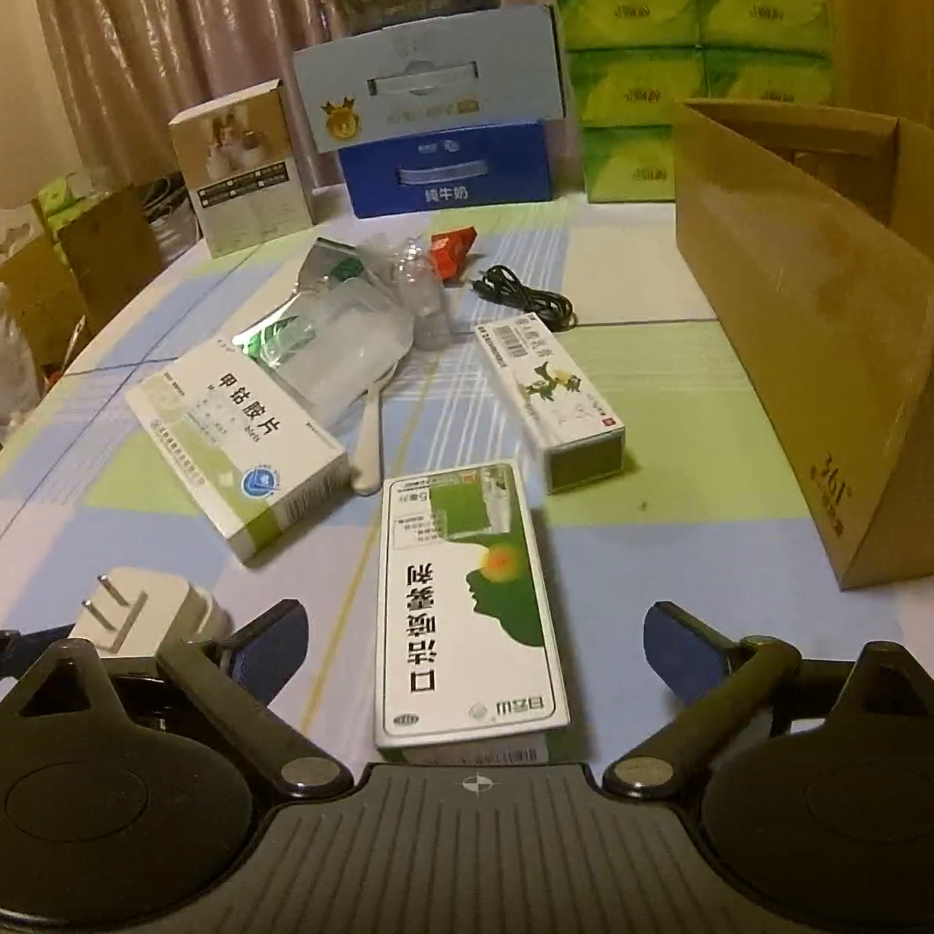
Moving the big open cardboard box at x=859, y=342 toward the green-and-white medicine box at x=467, y=608: is that a move to the left or to the right in this view? -> left
Is the slim white box at x=555, y=395 farther from the camera than the green-and-white medicine box at x=467, y=608? Answer farther if so, closer if not. -> farther
Hey, can you tell me if the green-and-white medicine box at x=467, y=608 is wider than 3 centimeters? -> yes
Okay, so there's the red packet. Is the big open cardboard box at x=859, y=342 farther from the camera than that, or closer? -> closer
